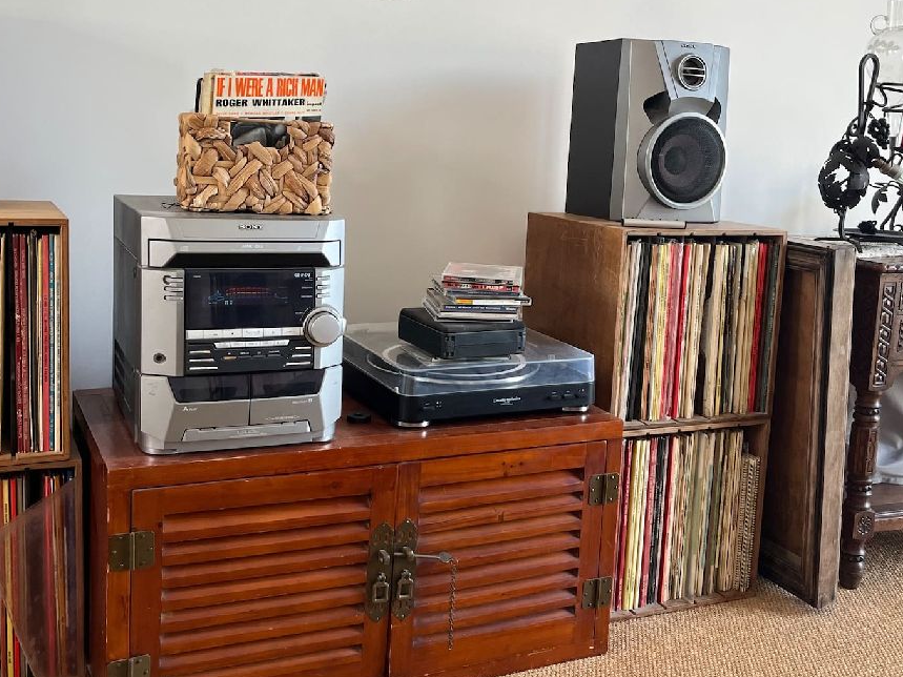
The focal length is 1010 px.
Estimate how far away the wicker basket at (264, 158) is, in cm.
160.2
